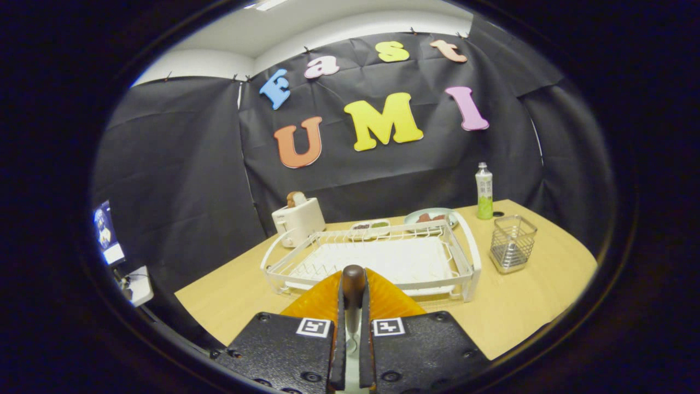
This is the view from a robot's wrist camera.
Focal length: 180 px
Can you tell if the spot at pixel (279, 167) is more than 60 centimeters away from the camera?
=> Yes.
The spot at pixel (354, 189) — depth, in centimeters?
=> 92.6
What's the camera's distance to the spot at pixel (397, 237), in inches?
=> 21.7
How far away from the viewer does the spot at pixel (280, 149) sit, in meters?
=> 0.949
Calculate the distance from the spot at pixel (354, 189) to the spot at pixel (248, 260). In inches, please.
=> 25.4
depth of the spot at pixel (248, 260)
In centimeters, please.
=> 52.7
